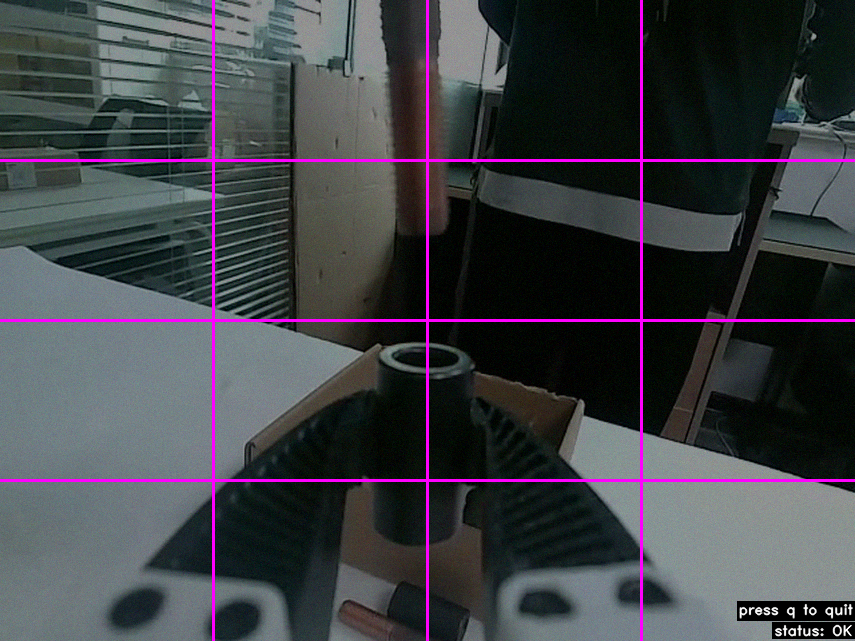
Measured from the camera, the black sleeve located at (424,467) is 5 inches away.
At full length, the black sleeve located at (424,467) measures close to 2 inches.
